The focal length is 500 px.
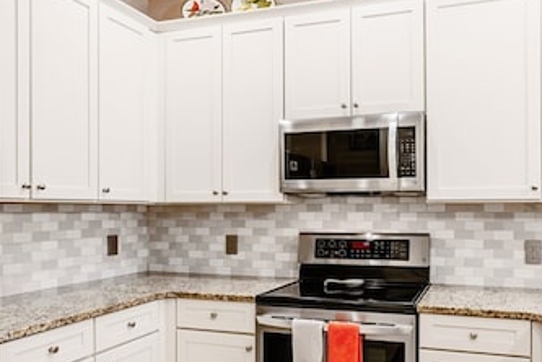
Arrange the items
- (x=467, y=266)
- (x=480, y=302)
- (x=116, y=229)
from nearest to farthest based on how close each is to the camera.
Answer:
(x=480, y=302) < (x=467, y=266) < (x=116, y=229)

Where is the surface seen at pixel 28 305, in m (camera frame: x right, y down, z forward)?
(-1.03, 0.54, 2.30)

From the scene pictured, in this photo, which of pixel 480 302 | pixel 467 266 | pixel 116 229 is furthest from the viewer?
pixel 116 229

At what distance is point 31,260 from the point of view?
2630 millimetres

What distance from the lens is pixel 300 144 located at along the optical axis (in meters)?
2.61

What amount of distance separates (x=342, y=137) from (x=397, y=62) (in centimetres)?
46

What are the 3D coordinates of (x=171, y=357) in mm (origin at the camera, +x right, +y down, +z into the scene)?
(-492, 900, 2594)

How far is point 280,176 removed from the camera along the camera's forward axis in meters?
2.66

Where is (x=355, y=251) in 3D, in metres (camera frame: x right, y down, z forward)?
(0.48, 0.39, 2.73)

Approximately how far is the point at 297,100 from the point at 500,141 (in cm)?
105

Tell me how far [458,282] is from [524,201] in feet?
1.92

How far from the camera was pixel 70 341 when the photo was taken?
2072 mm

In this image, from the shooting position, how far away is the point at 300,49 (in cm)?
267

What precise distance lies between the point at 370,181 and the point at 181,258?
146 cm

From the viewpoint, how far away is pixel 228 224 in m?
3.17

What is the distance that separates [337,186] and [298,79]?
61 cm

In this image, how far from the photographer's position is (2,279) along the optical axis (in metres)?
2.47

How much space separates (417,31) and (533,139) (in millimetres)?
760

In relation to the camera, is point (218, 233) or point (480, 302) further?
point (218, 233)

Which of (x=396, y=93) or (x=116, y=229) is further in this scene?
(x=116, y=229)

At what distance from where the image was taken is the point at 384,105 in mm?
2472

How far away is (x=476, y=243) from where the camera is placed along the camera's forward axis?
252 centimetres

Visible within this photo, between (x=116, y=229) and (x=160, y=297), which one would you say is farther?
(x=116, y=229)
